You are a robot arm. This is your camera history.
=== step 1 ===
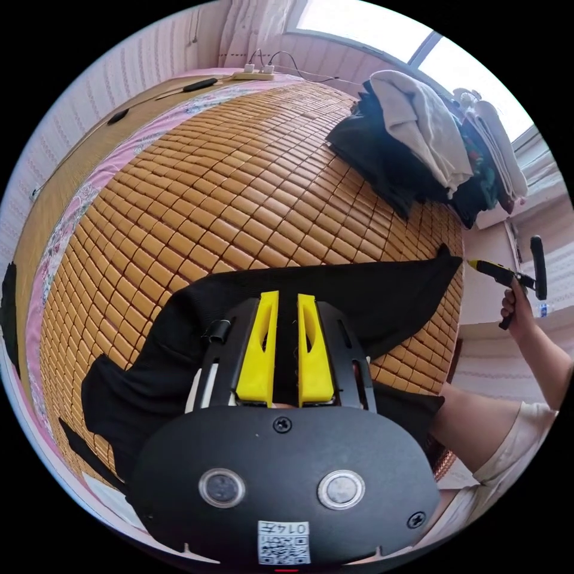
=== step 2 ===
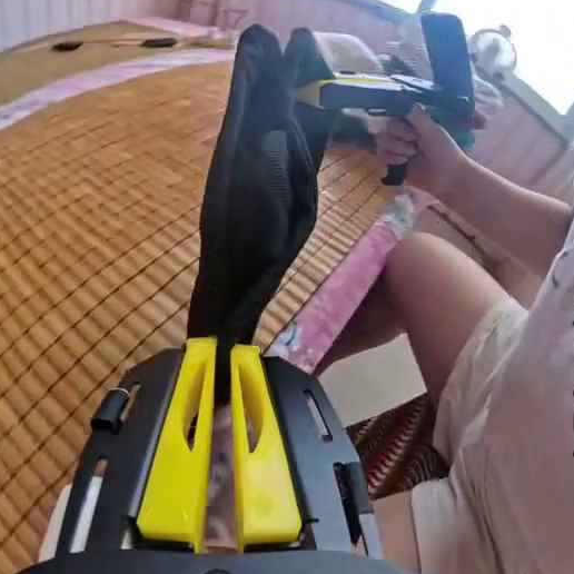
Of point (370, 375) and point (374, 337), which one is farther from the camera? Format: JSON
{"value": "point (370, 375)"}
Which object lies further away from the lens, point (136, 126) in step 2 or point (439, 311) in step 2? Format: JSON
{"value": "point (136, 126) in step 2"}
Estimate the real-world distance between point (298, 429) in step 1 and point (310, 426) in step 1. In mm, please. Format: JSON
{"value_mm": 4}
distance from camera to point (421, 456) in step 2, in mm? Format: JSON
{"value_mm": 510}
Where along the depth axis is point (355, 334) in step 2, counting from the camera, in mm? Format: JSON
{"value_mm": 883}
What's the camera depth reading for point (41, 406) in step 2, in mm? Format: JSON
{"value_mm": 315}
